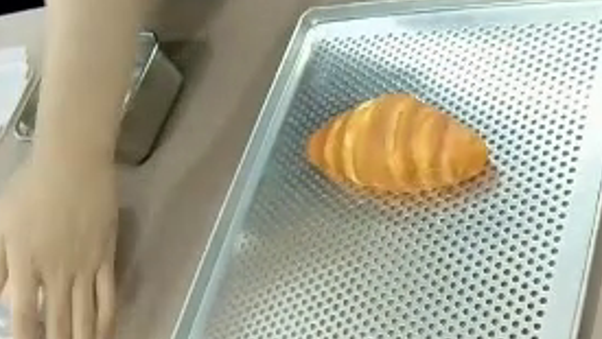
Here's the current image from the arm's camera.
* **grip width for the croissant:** 72 millimeters
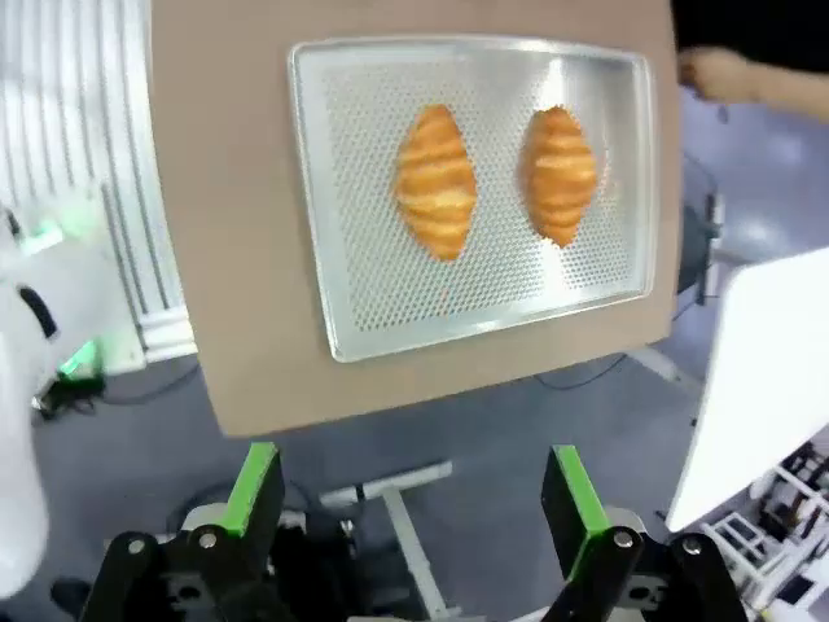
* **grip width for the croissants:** 73 millimeters
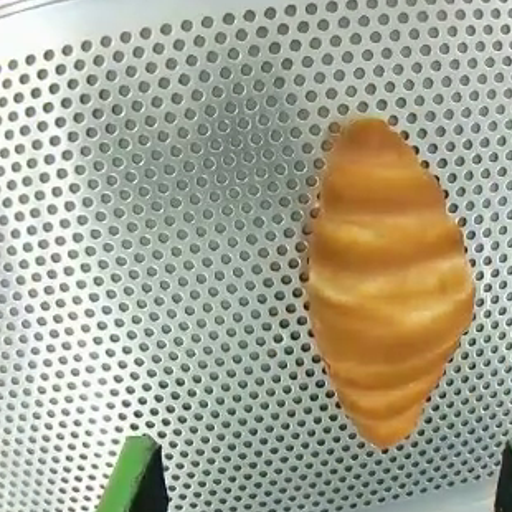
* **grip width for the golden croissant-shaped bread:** 66 millimeters
